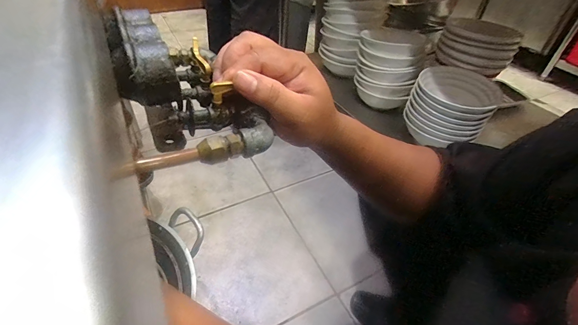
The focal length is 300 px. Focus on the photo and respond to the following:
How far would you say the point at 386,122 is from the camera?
1.094 meters

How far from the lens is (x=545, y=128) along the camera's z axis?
0.294m

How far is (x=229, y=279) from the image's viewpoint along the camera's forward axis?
2.733 feet

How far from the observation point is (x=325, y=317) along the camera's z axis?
30.35 inches

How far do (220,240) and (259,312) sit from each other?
245 millimetres

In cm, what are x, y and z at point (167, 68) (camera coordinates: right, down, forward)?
(-7.6, -5.9, 18.8)

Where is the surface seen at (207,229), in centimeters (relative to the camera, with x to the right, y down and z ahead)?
(-25.3, 20.7, 93.6)

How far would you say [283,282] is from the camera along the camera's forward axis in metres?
0.843

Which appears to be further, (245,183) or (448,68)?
(245,183)

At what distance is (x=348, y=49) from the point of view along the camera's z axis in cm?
116.1

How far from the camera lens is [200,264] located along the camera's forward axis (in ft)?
2.785

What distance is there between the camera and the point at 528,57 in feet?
5.534

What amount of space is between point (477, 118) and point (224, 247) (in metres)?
0.789

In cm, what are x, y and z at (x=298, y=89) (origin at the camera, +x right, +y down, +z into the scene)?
(0.8, -5.9, 24.6)

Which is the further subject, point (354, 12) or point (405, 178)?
point (354, 12)

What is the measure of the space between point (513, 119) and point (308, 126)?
1113 millimetres

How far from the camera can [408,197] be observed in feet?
1.142

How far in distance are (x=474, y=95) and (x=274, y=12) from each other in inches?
27.79

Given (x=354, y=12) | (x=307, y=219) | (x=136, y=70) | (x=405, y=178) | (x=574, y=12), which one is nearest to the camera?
(x=136, y=70)

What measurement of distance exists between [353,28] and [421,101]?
0.445m

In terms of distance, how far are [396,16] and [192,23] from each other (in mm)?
1646

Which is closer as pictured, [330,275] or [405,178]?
[405,178]

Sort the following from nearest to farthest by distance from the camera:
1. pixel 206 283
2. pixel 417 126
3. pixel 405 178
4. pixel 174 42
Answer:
pixel 405 178 < pixel 206 283 < pixel 417 126 < pixel 174 42
